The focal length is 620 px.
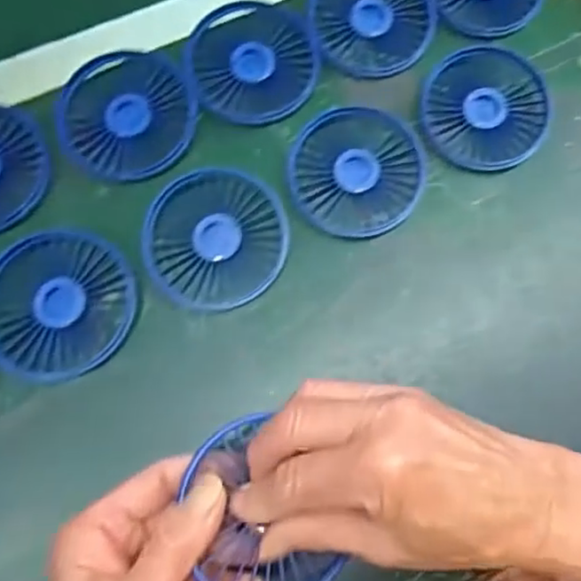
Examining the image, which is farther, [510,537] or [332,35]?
[332,35]

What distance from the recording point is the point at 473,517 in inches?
10.13

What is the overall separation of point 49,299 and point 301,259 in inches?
5.99

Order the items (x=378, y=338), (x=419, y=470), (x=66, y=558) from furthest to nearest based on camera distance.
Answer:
1. (x=378, y=338)
2. (x=66, y=558)
3. (x=419, y=470)

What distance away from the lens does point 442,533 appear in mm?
258

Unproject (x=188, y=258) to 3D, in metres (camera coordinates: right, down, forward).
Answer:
(-0.062, -0.021, 0.401)

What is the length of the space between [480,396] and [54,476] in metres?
0.257

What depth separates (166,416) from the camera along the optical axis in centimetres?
39.9

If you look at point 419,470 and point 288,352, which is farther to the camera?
point 288,352

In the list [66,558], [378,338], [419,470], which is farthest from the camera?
[378,338]

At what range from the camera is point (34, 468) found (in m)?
0.397

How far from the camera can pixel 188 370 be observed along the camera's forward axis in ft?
1.312

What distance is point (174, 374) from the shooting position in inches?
15.76

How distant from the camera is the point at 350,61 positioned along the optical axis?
0.422m

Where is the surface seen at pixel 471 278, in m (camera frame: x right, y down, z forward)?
(0.118, -0.008, 0.391)

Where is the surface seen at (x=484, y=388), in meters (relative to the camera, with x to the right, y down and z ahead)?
(0.122, 0.061, 0.382)

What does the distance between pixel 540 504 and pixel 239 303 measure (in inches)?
8.32

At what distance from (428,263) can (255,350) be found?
0.123 m

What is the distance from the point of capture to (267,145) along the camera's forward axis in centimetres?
42.0

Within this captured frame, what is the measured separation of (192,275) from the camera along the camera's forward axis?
401 millimetres

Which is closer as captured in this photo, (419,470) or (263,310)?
(419,470)

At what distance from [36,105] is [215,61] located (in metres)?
0.119

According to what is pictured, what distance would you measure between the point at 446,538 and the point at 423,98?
27.5cm
